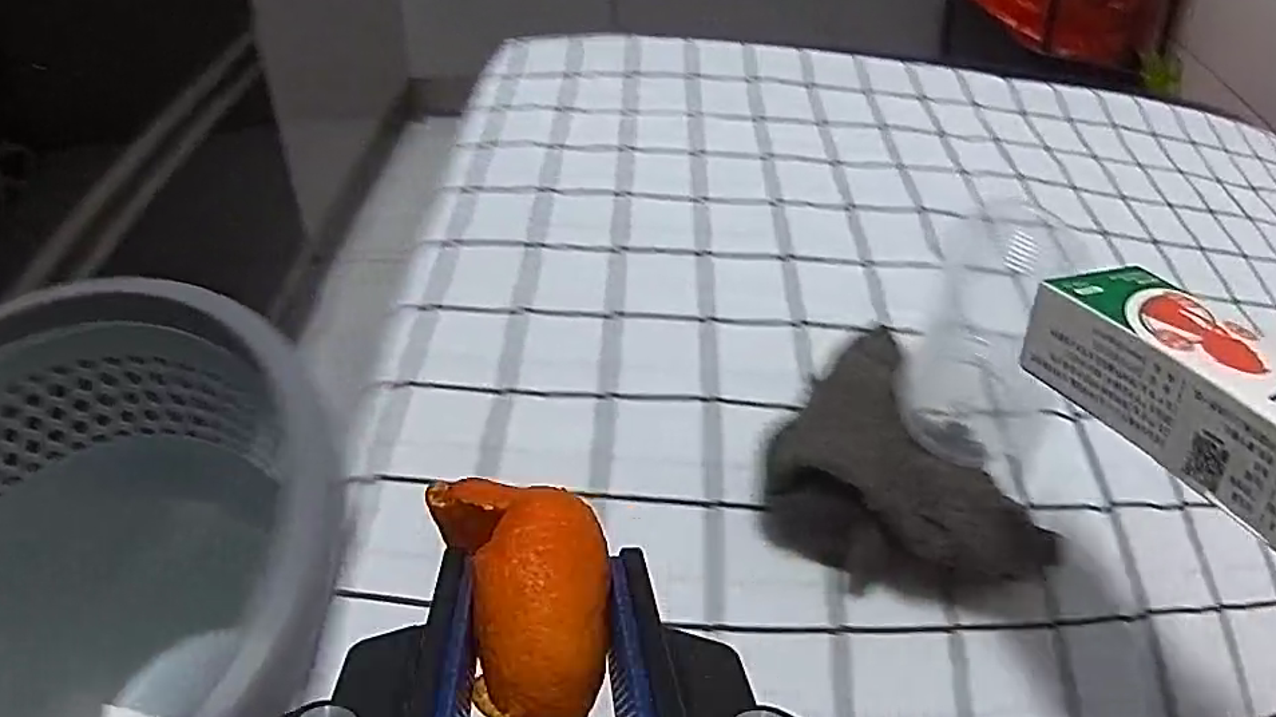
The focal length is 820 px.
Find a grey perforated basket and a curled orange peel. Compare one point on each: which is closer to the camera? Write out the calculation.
Grey perforated basket: at (35, 539), depth ≈ 38.2 cm
Curled orange peel: at (535, 622), depth ≈ 10.4 cm
Compare the depths: 10.4 < 38.2
Answer: curled orange peel
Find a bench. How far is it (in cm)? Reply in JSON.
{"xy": [809, 221], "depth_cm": 38.6}
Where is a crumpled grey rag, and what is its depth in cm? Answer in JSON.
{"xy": [902, 486], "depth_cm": 22.6}
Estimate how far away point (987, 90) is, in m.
0.491
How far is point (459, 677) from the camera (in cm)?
9.6
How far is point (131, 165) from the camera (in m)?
0.605
